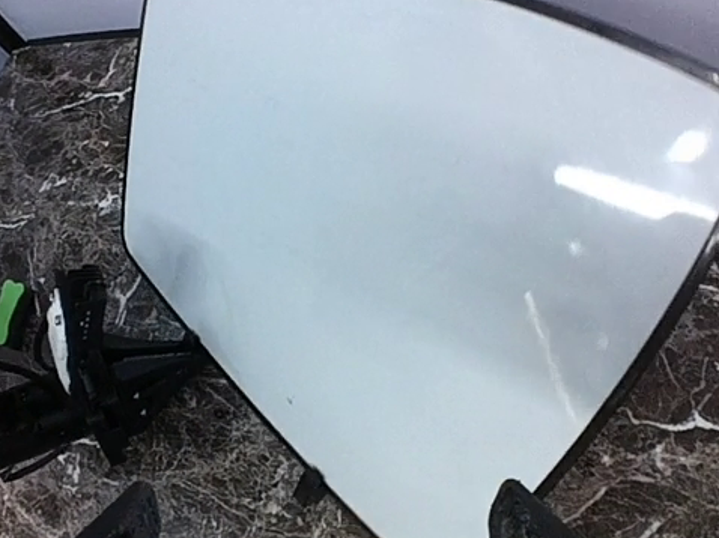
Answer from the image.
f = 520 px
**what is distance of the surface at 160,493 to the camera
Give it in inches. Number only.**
14.9

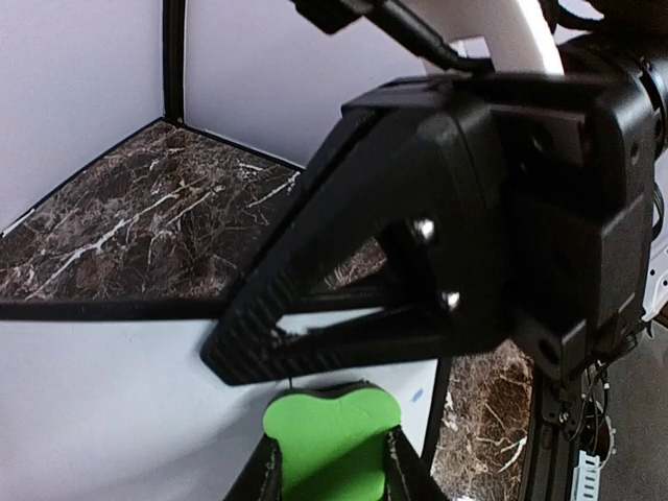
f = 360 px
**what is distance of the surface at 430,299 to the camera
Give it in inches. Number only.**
3.4

